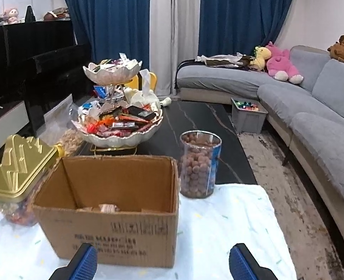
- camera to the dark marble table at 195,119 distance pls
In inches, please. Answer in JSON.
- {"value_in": 38.3}
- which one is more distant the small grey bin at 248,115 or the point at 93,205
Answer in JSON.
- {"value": "small grey bin at 248,115"}
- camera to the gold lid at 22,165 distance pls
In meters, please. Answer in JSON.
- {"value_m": 0.418}
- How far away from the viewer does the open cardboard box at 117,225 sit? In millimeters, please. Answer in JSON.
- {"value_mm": 286}
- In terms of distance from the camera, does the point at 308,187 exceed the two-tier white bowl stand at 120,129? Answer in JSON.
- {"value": true}
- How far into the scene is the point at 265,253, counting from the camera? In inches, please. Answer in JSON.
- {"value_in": 14.7}
